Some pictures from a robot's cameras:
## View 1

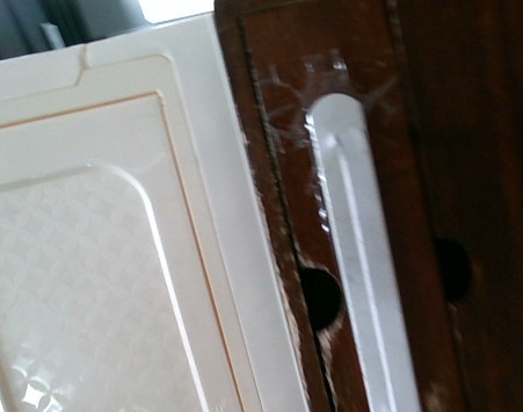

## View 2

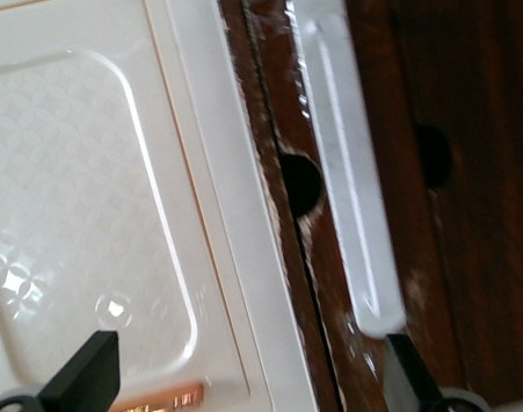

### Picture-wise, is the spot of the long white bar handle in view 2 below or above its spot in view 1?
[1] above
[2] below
1

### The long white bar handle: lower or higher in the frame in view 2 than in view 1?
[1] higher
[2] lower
1

